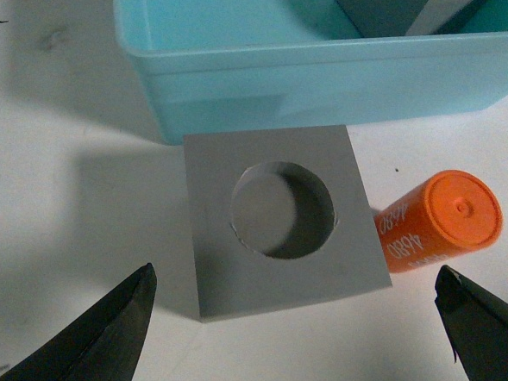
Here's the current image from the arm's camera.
Sideways and up-down adjustment to point the claw at the blue box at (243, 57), in millimetres?
To aim the arm at the blue box, jog it 16 mm to the left and 43 mm up.

Along the approach direction, how far must the gripper still advance to reach the blue box, in millimetres?
The forward offset of the blue box from the gripper's fingertips along the gripper's axis is 112 mm.

At what distance from the camera does the cylinder appear, in millimetres?
The camera is separated from the cylinder by 178 mm.

hmm, the cylinder... left of my hand or right?
With the gripper as reference, the cylinder sits to the right.

